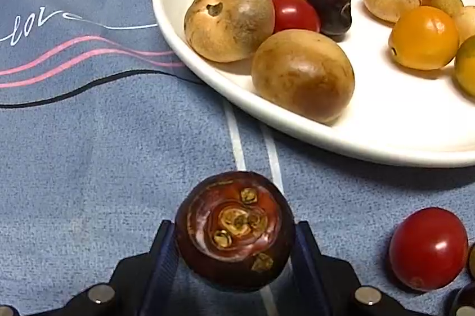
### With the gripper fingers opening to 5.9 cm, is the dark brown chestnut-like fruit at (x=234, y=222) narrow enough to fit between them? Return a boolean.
True

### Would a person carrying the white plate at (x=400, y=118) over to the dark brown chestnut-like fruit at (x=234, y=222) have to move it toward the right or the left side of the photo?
Left.

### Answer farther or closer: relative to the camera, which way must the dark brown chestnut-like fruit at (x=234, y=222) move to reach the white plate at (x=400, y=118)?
Farther.

